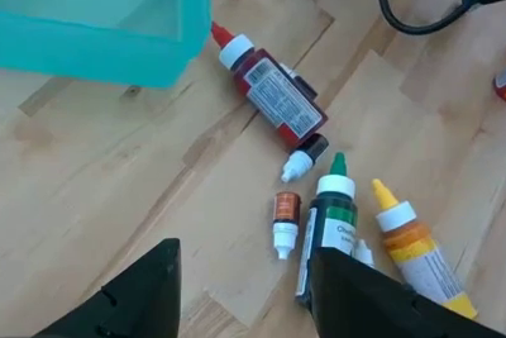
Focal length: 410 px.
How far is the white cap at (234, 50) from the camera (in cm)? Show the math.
True size ≈ 2.8 cm
Opposite edges: (221, 62), (249, 38)
Size in the image = sqrt((249 - 221)^2 + (62 - 38)^2) = 37 px
Distance from the camera = focal length * true size / size in the image = 410 * 2.8 / 37 = 31.0 cm
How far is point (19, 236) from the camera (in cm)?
25.3
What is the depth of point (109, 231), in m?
0.269
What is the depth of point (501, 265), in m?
0.350
